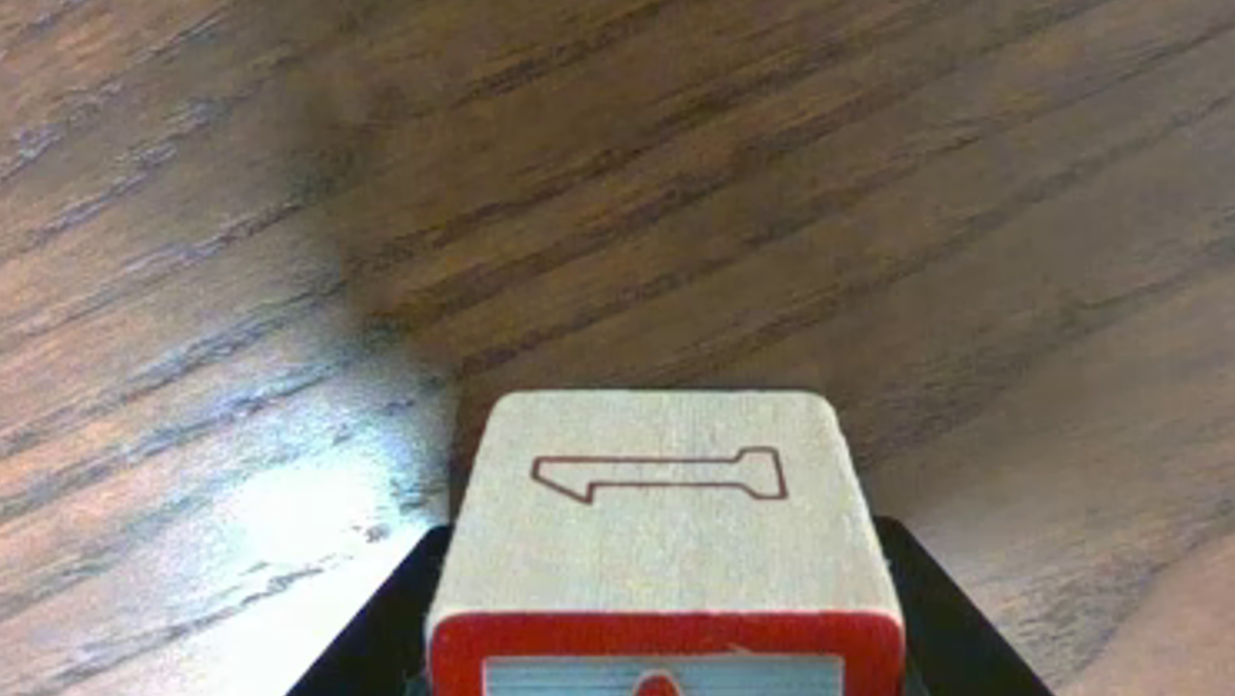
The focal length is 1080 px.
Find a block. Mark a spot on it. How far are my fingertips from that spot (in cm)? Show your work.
Where the fingertips would meet: pixel (646, 608), depth ≈ 9.5 cm
Block: pixel (664, 614), depth ≈ 6.7 cm
Forward = object depth - fingertip depth = 6.7 - 9.5 = -2.8 cm
Right of the fingertips ≈ 0.1 cm
Down from the fingertips ≈ -1.0 cm
Total distance = √(forward² + right² + down²) = √((-2.8)² + 0.1² + (-1.0)²) = 3.0 cm
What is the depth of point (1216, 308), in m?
0.092
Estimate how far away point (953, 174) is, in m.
0.088
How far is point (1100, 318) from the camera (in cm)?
9.2
